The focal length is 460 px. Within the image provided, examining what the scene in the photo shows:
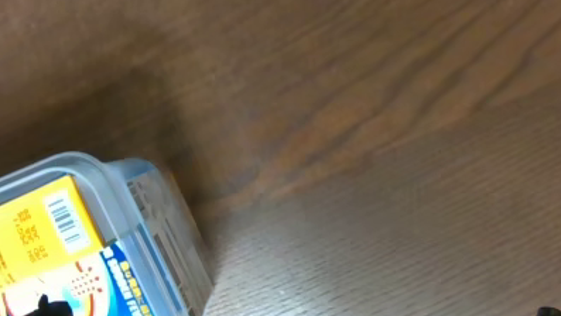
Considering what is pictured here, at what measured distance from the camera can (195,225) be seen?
309 mm

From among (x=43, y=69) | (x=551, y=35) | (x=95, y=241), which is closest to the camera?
(x=95, y=241)

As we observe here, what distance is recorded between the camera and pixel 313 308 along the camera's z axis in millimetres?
309

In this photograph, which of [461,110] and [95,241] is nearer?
[95,241]

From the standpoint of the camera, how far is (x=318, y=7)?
0.288 m

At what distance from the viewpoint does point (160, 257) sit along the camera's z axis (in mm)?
223

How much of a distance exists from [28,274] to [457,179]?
250 mm

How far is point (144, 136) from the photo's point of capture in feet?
0.999

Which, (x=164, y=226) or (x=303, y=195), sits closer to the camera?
(x=164, y=226)

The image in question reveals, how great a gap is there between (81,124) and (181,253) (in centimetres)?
11.5

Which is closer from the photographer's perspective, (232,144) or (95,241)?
(95,241)

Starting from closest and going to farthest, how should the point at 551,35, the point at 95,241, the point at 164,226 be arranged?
the point at 95,241 → the point at 164,226 → the point at 551,35

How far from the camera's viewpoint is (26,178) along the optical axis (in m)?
0.220

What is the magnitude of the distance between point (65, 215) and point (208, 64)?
0.129m

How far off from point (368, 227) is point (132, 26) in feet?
0.656

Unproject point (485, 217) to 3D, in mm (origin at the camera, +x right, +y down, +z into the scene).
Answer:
(135, 40, 294)

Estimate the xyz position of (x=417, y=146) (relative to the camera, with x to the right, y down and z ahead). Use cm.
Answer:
(8.9, -0.8, 29.2)

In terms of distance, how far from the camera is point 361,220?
30.0cm

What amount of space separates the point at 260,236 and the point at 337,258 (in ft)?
0.175

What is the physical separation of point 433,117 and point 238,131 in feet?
0.412

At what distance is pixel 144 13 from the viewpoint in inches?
11.65

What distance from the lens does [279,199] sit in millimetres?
303

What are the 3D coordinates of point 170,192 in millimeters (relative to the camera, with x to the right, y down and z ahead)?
(-71, 23, 299)
